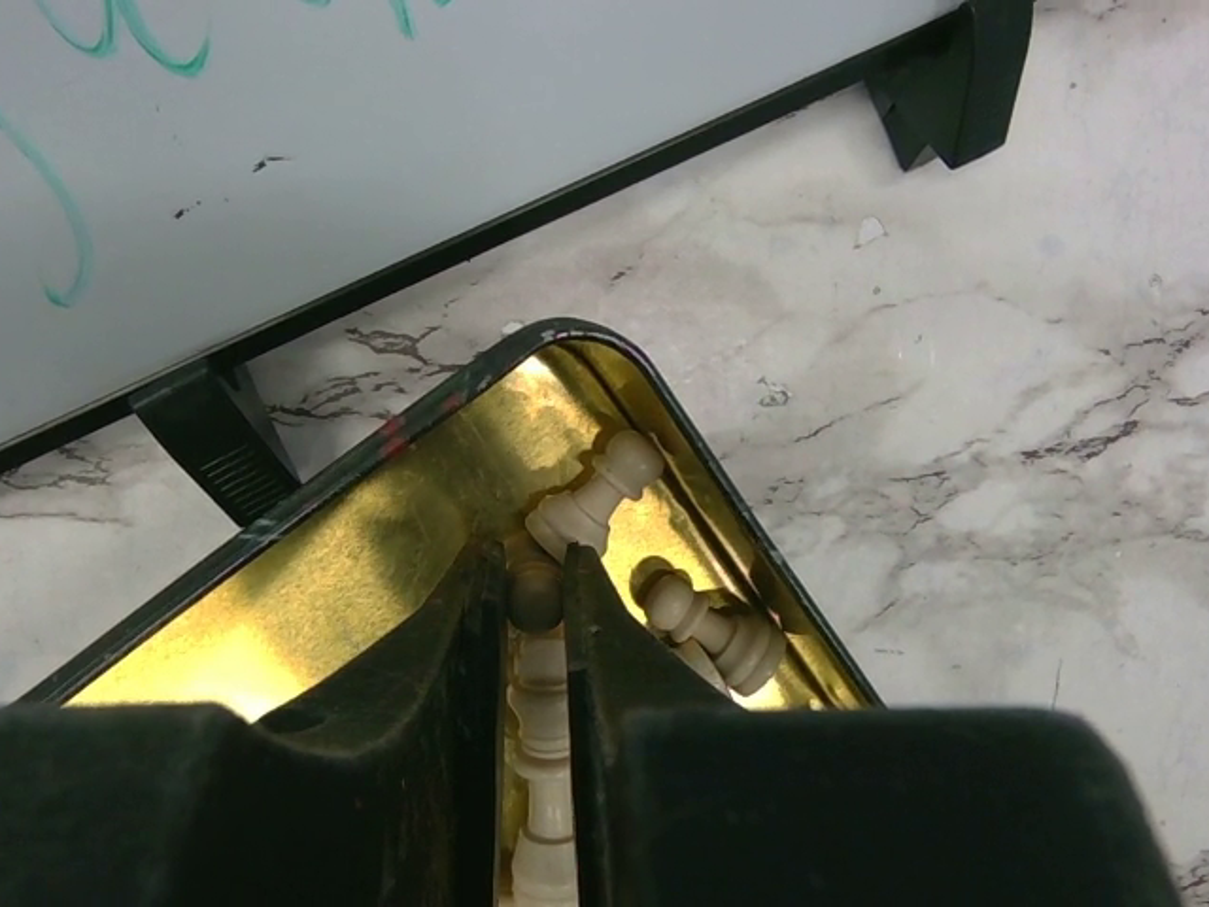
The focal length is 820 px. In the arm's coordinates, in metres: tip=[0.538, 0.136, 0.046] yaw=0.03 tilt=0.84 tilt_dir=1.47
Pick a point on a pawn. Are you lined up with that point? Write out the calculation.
Pawn: at (735, 633)
Spot straight below the gripper: (525, 544)
Gap right in the image ≈ 0.041 m
Gap up in the image ≈ -0.017 m
Image right, in the arm's axes = (cos(yaw), sin(yaw)) = (cos(0.03), sin(0.03)) = (1.000, 0.030)
Image up, in the arm's axes = (-sin(yaw), cos(yaw)) = (-0.030, 1.000)
Move = gap right × image right + gap up × image up = 0.041 × (1.000, 0.030) + (-0.017) × (-0.030, 1.000) = (0.042, -0.016) m
New position = tip + move = (0.538, 0.136) + (0.042, -0.016) = (0.580, 0.120) m
Length of the move = √(0.042² + (-0.016)²) = 0.045 m
Lined up (within 0.02 m)? 0.045 ≥ 0.02, so no
